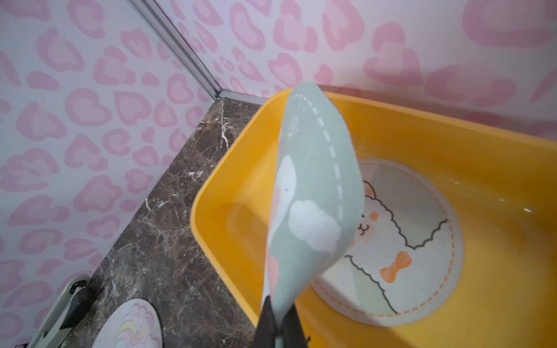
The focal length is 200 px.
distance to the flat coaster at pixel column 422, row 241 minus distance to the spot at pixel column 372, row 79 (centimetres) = -6.8
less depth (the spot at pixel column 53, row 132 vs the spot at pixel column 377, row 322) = spot at pixel column 377, row 322
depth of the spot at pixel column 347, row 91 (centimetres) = 31.0
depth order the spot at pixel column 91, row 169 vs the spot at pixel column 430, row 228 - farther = spot at pixel column 91, row 169
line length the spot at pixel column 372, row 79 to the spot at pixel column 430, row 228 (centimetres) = 18.8
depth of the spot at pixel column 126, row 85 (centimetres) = 43.5
